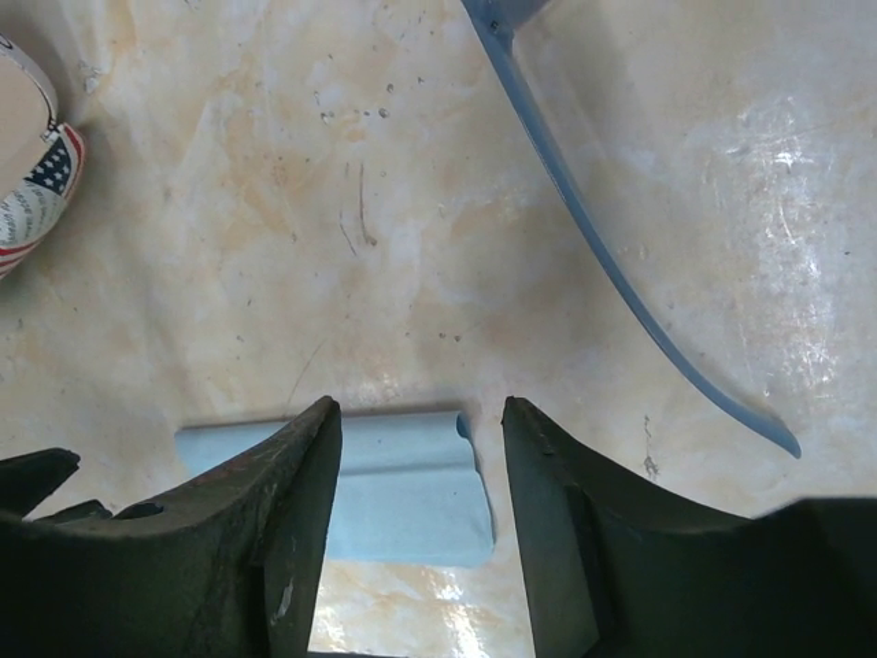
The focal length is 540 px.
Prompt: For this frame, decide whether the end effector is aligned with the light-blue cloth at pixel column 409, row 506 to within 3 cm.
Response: No.

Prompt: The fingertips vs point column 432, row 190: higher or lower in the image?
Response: Lower.

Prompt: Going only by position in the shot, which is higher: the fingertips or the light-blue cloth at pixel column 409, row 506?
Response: The fingertips.

